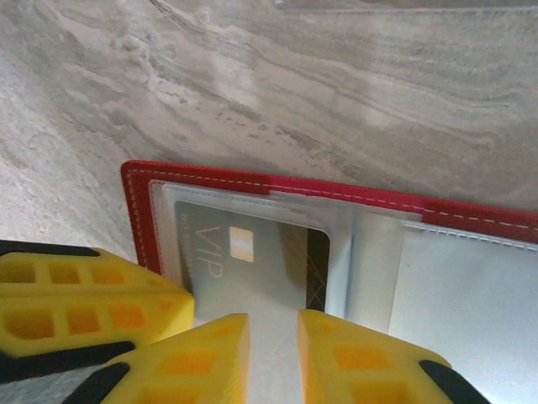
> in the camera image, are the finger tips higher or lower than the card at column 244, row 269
lower
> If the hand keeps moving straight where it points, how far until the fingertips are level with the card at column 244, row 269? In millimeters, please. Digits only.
16
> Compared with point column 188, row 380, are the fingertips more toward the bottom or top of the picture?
top
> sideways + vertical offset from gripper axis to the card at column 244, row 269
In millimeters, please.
9 to the left, 8 up
